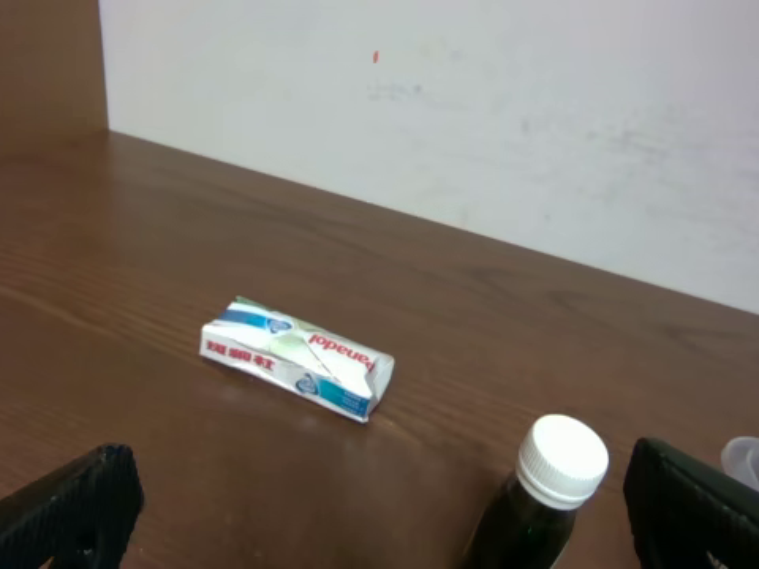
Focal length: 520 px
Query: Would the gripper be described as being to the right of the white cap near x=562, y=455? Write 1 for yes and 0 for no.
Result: 0
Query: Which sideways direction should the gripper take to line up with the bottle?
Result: Right
